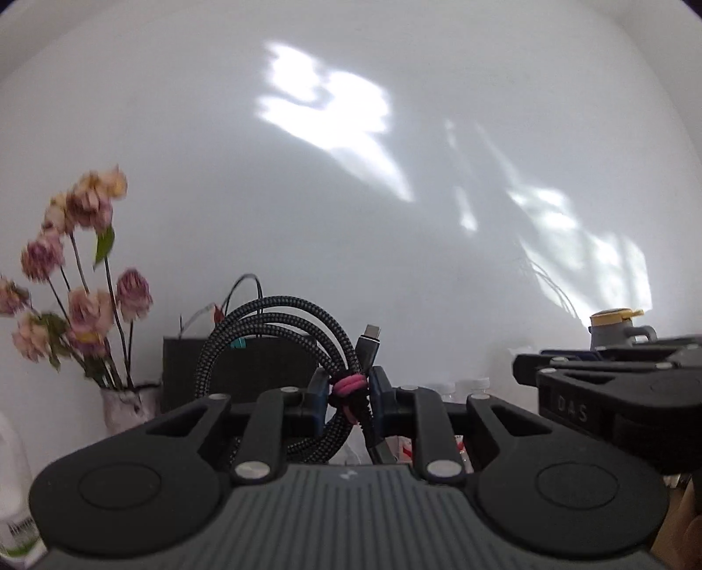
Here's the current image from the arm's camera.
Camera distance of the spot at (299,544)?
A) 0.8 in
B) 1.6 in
B
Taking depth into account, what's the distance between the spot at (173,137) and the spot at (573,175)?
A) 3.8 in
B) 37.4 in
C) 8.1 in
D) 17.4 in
B
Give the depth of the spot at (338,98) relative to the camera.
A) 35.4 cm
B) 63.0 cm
B
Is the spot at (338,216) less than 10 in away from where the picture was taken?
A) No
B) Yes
A
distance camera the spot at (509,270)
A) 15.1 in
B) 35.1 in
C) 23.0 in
C
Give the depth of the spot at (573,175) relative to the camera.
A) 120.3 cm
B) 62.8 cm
B
